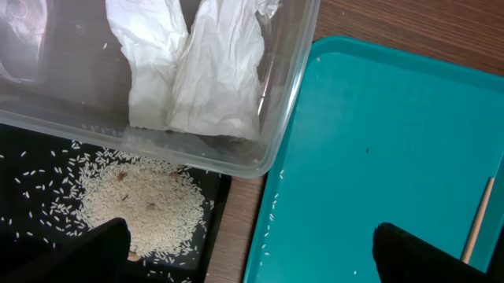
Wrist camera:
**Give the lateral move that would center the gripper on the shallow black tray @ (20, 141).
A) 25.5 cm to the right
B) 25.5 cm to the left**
B

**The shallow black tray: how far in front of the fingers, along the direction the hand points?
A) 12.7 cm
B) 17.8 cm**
B

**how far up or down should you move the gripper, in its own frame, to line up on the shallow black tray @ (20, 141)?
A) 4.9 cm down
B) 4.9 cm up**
A

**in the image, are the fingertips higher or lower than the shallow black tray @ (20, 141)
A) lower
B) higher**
A

